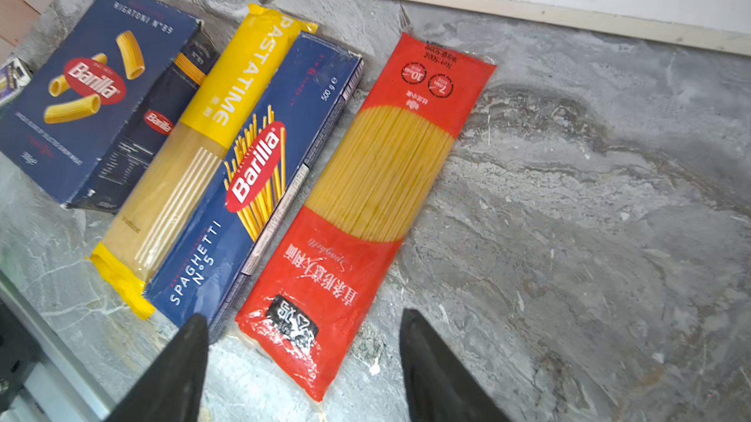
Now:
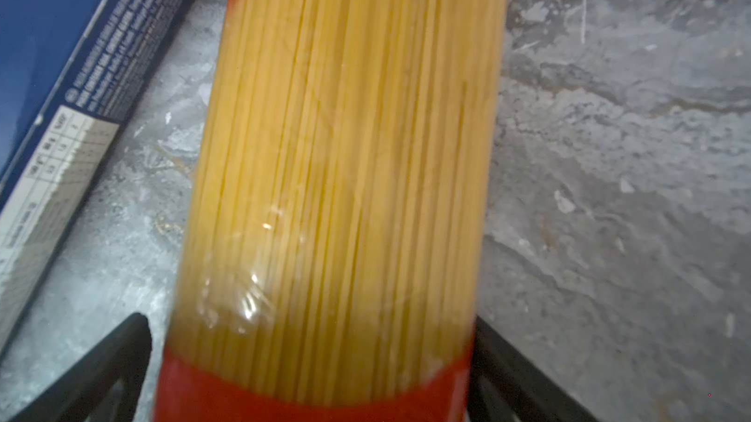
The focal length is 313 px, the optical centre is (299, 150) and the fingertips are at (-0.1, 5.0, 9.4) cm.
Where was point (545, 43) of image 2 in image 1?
[473, 144]
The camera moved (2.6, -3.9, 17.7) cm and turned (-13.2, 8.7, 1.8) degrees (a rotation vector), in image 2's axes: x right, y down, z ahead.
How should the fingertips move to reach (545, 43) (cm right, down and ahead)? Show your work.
In image 1: (473, 144)
Lens distortion: small
Corrected for the turn = (473, 144) rotated by (13.2, -8.7, -1.8) degrees = (418, 68)
Parallax in x = 418 - 545 = -127 px
Pixels from centre = 418 - 299 = 119 px
Depth = (focal length * move right - pixels from centre * move ahead) / parallax = (313 * 2.6 - 119 * 17.7) / (-127) = (813.8 - 2106.3) / (-127) = -1292.5 / (-127) = 10.2 cm
Right of the camera ≈ 8.1 cm
Down from the camera ≈ -3.3 cm
From the fingertips = (right, down, depth) - fingertips = (8.1, -3.3, 10.2) - (-0.1, 5.0, 9.4) = (8.2, -8.3, 0.8) cm
Between the fingers? no
